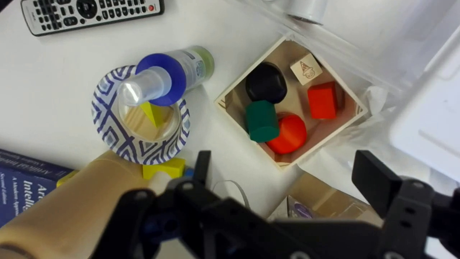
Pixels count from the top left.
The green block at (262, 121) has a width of 4.0 cm.
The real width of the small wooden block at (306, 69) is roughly 3.2 cm.
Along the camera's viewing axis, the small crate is 36.9 cm out.
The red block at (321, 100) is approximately 3.6 cm in width.
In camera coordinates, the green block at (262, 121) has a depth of 31.7 cm.
